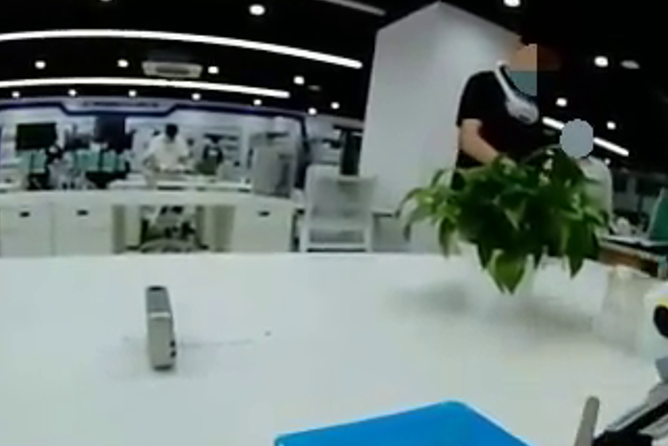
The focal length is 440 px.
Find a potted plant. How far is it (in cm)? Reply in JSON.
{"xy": [529, 213], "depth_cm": 72.3}
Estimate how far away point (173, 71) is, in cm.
454.2
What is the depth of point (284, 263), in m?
1.04
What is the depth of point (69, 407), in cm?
32.4
